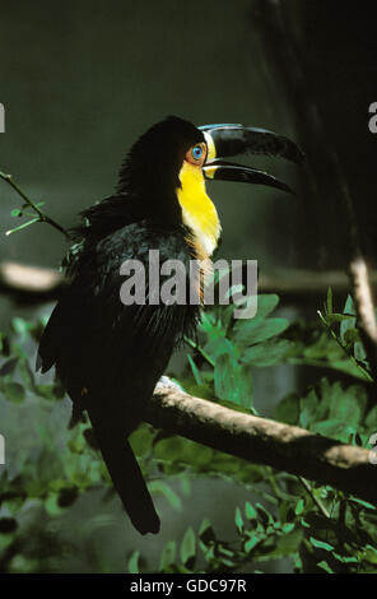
### Need depth of the toucan at (145,330) from the camera. (Unit: centimetres)
92.0 centimetres.

### How far is point (63,483) from where the picture was taken (centimetres)?
109.8 centimetres.

### Please report the distance between the lens and point (113,121). (Unit: centimetres)
120.5 centimetres.

### Could you estimate how far point (228,367) is from the camera (centimetres)?
90.9 centimetres.

### Distance from the toucan at (145,330) to point (228,367) (centimetres)?
9.2 centimetres.

### Estimate how far from the lens point (24,251) is. (Unit: centimetres)
118.2 centimetres.

